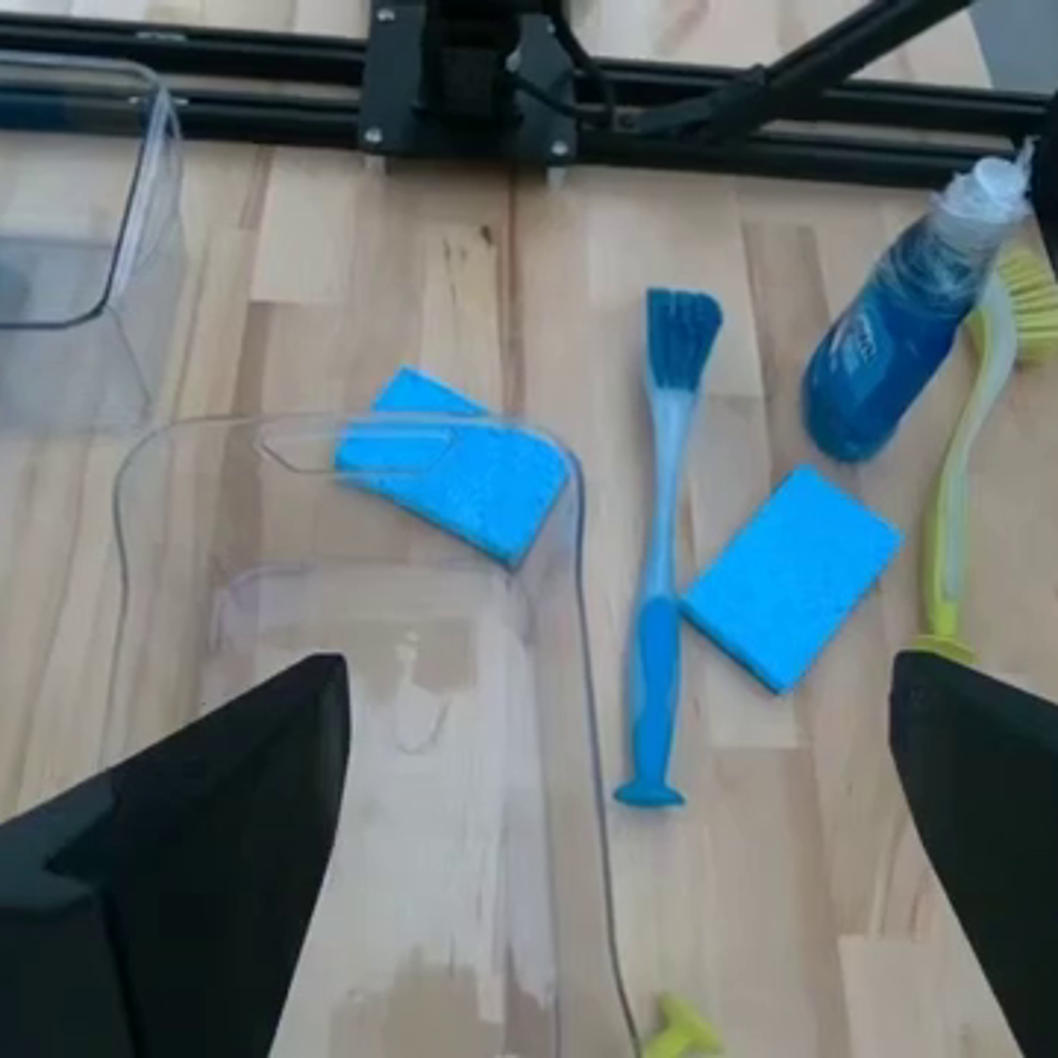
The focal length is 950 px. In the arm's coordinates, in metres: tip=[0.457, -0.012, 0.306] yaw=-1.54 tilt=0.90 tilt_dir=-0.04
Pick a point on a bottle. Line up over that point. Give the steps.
Bottle: at (883, 348)
Where the gripper would land: (504, 994)
Gap right in the picture ≈ 0.164 m
Gap up in the picture ≈ 0.261 m
Picture right, in the arm's axes = (cos(yaw), sin(yaw)) = (cos(-1.54), sin(-1.54)) = (0.031, -1.000)
Picture up, in the arm's axes = (-sin(yaw), cos(yaw)) = (1.000, 0.031)
Move = gap right × picture right + gap up × picture up = 0.164 × (0.031, -1.000) + 0.261 × (1.000, 0.031) = (0.266, -0.156) m
New position = tip + move = (0.457, -0.012) + (0.266, -0.156) = (0.723, -0.168) m
Length of the move = √(0.266² + (-0.156)²) = 0.308 m
Already lined up (within 0.02 m)? 0.308 ≥ 0.02, so no
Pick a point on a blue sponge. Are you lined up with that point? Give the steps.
Blue sponge: at (774, 598)
Where the gripper would land: (504, 994)
Gap right in the picture ≈ 0.121 m
Gap up in the picture ≈ 0.166 m
Picture right, in the arm's axes = (cos(yaw), sin(yaw)) = (cos(-1.54), sin(-1.54)) = (0.031, -1.000)
Picture up, in the arm's axes = (-sin(yaw), cos(yaw)) = (1.000, 0.031)
Move = gap right × picture right + gap up × picture up = 0.121 × (0.031, -1.000) + 0.166 × (1.000, 0.031) = (0.170, -0.116) m
New position = tip + move = (0.457, -0.012) + (0.170, -0.116) = (0.627, -0.128) m
Length of the move = √(0.170² + (-0.116)²) = 0.206 m
Lined up (within 0.02 m)? 0.206 ≥ 0.02, so no
